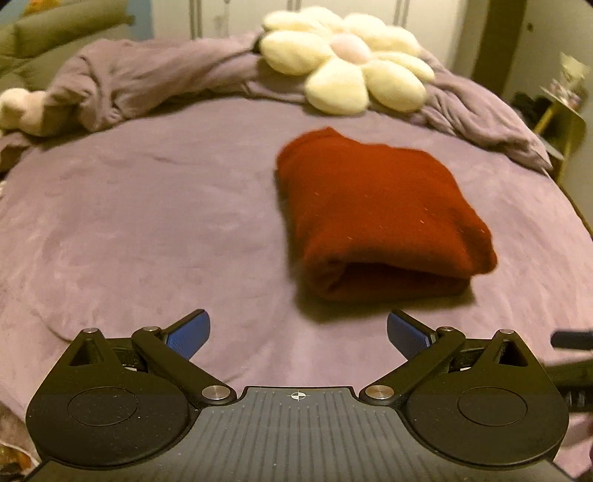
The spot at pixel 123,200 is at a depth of 39.5cm.
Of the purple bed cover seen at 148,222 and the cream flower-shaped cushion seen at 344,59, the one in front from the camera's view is the purple bed cover.
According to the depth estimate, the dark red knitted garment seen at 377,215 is 22.0cm from the camera.
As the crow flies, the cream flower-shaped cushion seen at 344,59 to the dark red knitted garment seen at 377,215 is 68.9cm.
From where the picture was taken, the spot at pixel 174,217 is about 37.2cm away.
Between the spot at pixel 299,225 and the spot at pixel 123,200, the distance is 32.9cm.
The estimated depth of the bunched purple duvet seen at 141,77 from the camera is 56.9cm.
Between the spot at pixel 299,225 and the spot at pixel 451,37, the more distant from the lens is the spot at pixel 451,37.
